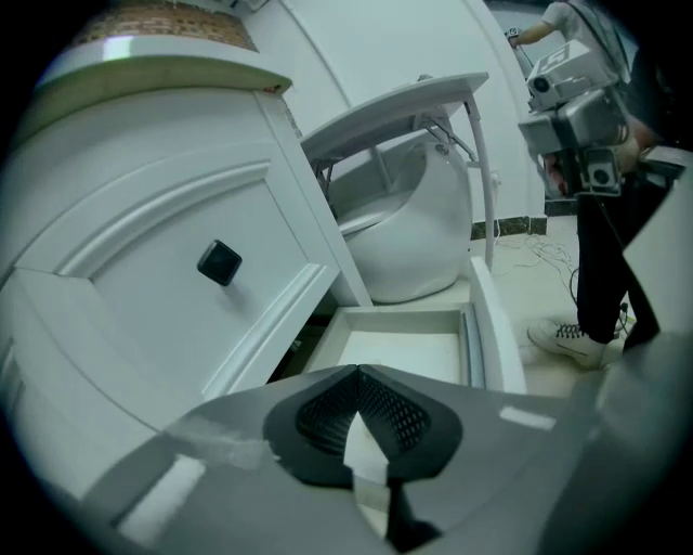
Which lies at the greater depth: the open drawer at pixel (403,345) or point (442,159)? Answer in a sentence.
Of the open drawer at pixel (403,345) and point (442,159), the one sitting further away is point (442,159).

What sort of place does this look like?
An indoor room with white cabinetry and a toilet

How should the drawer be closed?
Push its front panel gently and evenly inward, keeping the gripper's fingers clear of the gap.

What's the depth to point (347,308)? A rough figure will do. Answer in a sentence.
Seen from the camera, point (347,308) lies at a depth of 32 centimetres.

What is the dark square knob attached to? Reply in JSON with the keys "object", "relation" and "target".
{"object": "dark square knob", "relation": "on", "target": "white cabinet front"}

